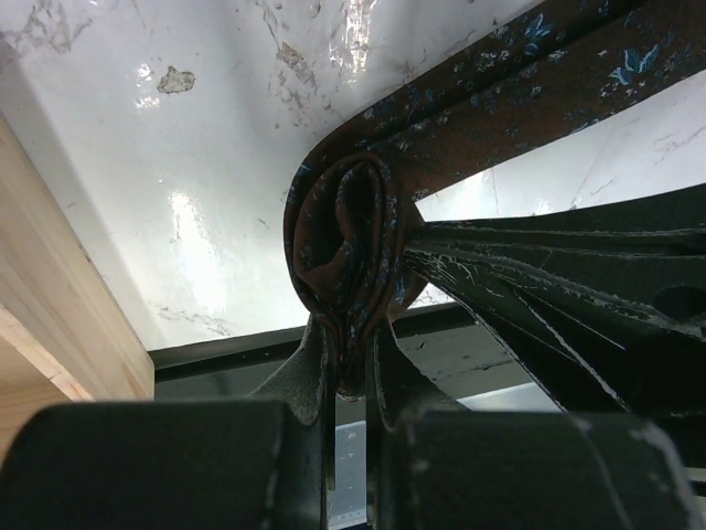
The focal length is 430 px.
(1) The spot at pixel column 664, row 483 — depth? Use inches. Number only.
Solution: 1.2
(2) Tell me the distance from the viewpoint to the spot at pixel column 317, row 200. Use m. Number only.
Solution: 0.136
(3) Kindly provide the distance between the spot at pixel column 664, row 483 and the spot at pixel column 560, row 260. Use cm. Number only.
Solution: 8.2
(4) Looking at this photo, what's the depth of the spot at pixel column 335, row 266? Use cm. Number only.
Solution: 12.3
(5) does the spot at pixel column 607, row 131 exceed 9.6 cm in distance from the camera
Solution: yep
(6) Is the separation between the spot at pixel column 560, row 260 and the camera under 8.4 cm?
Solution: nope
